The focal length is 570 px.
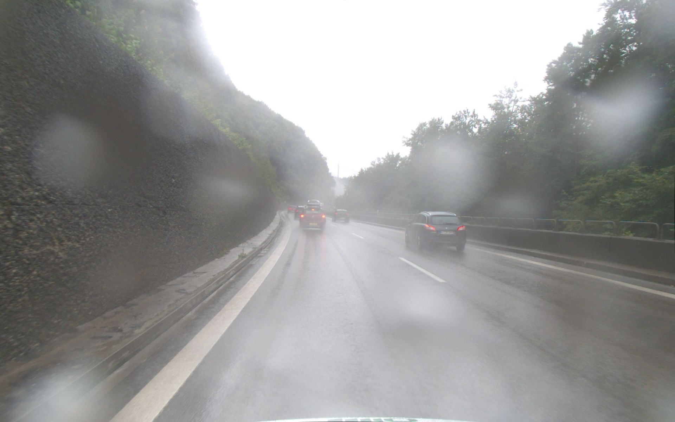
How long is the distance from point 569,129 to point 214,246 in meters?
39.3

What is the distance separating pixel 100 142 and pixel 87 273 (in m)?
2.40

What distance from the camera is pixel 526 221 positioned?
57.2 m

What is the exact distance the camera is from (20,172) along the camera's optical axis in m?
5.97

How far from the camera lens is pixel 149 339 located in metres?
6.29

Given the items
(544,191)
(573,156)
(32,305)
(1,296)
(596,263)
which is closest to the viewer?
(1,296)

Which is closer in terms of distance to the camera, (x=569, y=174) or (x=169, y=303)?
(x=169, y=303)

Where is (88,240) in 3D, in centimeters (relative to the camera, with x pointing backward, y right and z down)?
(-728, -327, 40)

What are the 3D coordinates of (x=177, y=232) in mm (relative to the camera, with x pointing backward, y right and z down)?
(-11611, -3385, 491)

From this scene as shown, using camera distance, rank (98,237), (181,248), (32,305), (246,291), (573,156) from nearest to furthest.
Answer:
(32,305), (98,237), (246,291), (181,248), (573,156)

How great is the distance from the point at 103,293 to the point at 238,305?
235 cm

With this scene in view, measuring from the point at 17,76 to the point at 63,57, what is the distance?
1.47 metres

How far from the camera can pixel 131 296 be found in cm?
808

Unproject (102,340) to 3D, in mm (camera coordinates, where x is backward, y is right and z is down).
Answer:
(-5991, -2543, 1340)

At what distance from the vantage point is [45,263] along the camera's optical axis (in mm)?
5954

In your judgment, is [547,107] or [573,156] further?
[547,107]

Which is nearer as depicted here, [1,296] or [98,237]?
[1,296]

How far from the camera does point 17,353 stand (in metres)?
5.01

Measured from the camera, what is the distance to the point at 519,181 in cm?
5370

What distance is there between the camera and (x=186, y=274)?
37.7 feet

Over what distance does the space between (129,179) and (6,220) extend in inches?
156

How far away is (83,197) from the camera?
24.1 feet

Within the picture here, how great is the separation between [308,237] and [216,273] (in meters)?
24.1
